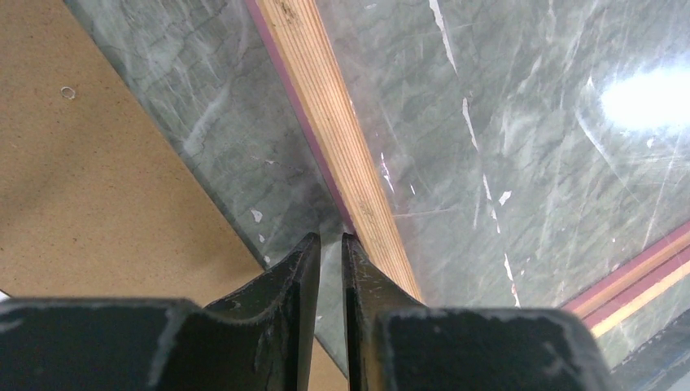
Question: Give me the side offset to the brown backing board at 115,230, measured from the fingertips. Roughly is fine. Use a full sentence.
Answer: Taken left-right from the claw, the brown backing board at 115,230 is located 7 cm to the left.

